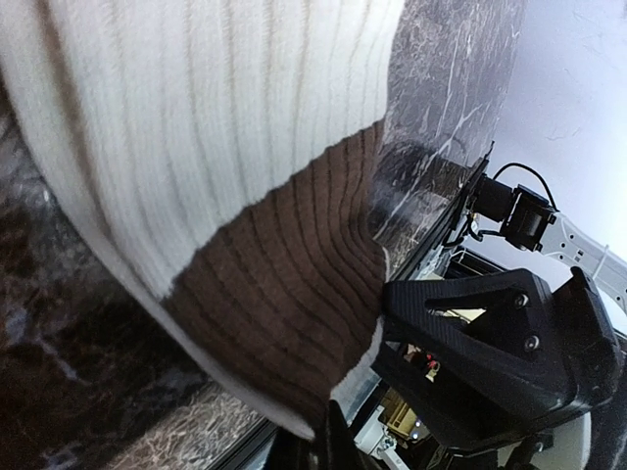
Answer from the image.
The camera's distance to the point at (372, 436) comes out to 871 mm.
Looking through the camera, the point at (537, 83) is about 525 mm away.
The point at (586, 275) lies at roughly 118 mm from the camera.
